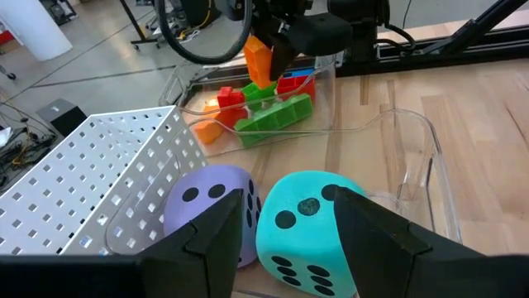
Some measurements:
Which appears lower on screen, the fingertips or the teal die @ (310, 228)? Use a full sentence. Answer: The teal die @ (310, 228) is lower in the picture.
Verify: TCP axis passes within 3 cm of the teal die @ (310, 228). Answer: No
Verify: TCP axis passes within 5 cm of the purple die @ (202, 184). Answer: No
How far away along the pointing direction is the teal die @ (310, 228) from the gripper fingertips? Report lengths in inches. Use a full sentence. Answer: The gripper's remaining advance to be level with the teal die @ (310, 228) is 2.8 in.
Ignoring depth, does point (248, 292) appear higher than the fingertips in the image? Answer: No.
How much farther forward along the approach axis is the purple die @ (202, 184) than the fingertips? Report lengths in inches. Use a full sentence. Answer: Looking down the gripper's axis, the fingertips are behind the purple die @ (202, 184) by 5.5 in.
